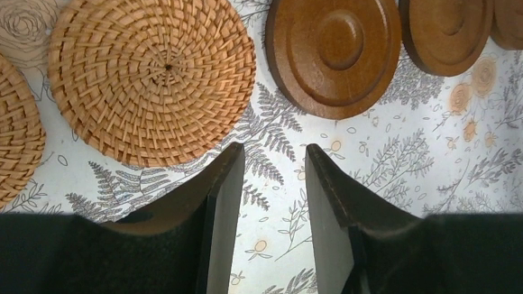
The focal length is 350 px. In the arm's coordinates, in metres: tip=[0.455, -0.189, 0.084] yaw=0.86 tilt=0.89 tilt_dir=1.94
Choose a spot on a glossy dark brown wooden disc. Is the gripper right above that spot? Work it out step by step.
Glossy dark brown wooden disc: at (332, 27)
Where the gripper would land: (217, 124)
Offset right in the picture: about 0.080 m
Offset up in the picture: about 0.060 m
Picture right, in the arm's axes = (cos(yaw), sin(yaw)) = (cos(0.86), sin(0.86)) = (0.652, 0.758)
Picture up, in the arm's axes = (-sin(yaw), cos(yaw)) = (-0.758, 0.652)
Move = offset right * picture right + offset up * picture up = 0.080 * (0.652, 0.758) + 0.060 * (-0.758, 0.652) = (0.007, 0.100) m
Goal = tip + move = (0.455, -0.189) + (0.007, 0.100) = (0.462, -0.089) m
Length of the move = sqrt(0.007^2 + 0.100^2) = 0.100 m
Lined up (within 0.02 m)? 0.100 >= 0.02, so no
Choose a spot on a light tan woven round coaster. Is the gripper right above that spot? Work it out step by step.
Light tan woven round coaster: at (151, 57)
Where the gripper would land: (217, 124)
Offset right in the picture: about -0.036 m
Offset up in the picture: about 0.039 m
Picture right, in the arm's axes = (cos(yaw), sin(yaw)) = (cos(0.86), sin(0.86)) = (0.652, 0.758)
Picture up, in the arm's axes = (-sin(yaw), cos(yaw)) = (-0.758, 0.652)
Move = offset right * picture right + offset up * picture up = -0.036 * (0.652, 0.758) + 0.039 * (-0.758, 0.652) = (-0.053, -0.002) m
Goal = tip + move = (0.455, -0.189) + (-0.053, -0.002) = (0.402, -0.191) m
Length of the move = sqrt((-0.053)^2 + (-0.002)^2) = 0.053 m
Lined up (within 0.02 m)? 0.053 >= 0.02, so no
